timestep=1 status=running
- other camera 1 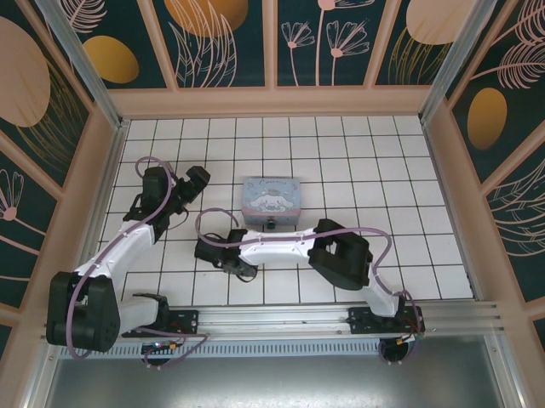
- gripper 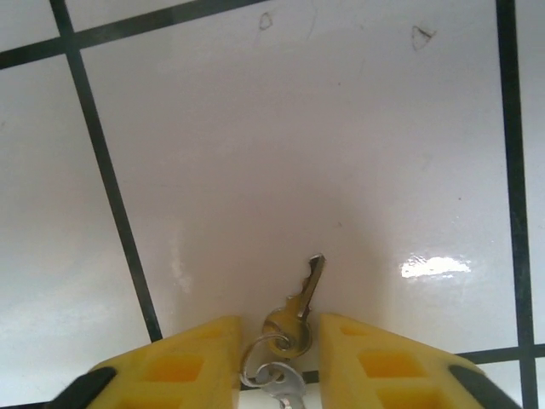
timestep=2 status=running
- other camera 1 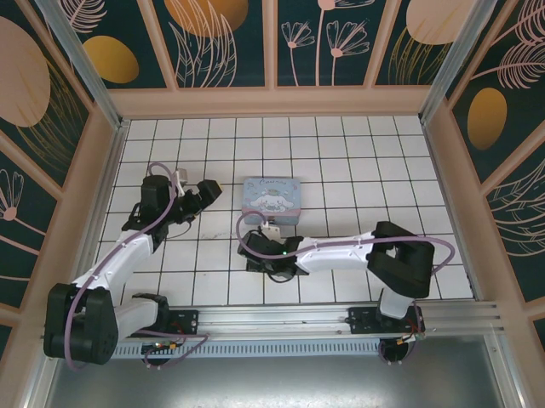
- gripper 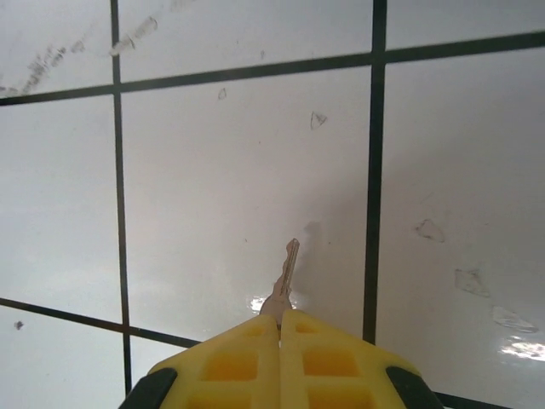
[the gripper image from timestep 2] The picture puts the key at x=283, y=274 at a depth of 0.113 meters.
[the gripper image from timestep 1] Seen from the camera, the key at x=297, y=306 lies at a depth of 0.090 meters.
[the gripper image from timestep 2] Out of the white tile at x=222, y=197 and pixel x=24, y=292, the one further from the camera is pixel x=24, y=292.
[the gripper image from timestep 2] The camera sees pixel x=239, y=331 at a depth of 0.080 meters.
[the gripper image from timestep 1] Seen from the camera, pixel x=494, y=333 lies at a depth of 0.088 meters.
